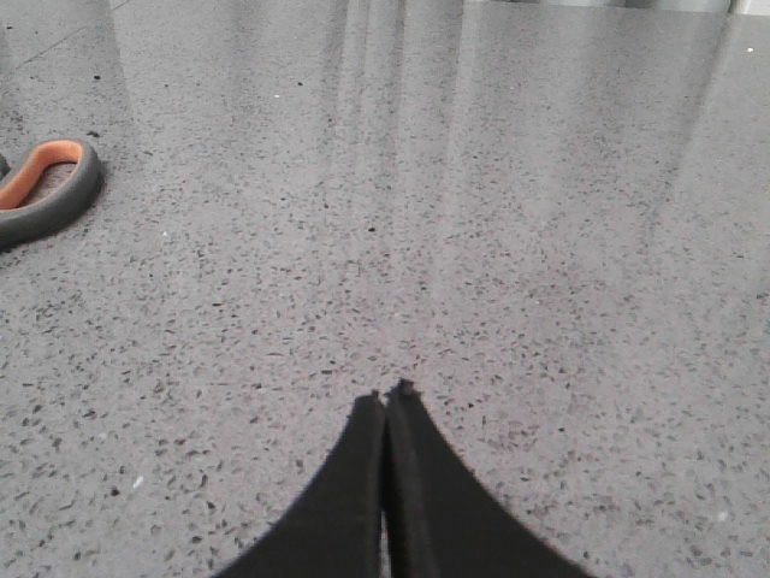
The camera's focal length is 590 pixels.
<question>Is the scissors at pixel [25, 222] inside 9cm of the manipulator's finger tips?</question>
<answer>no</answer>
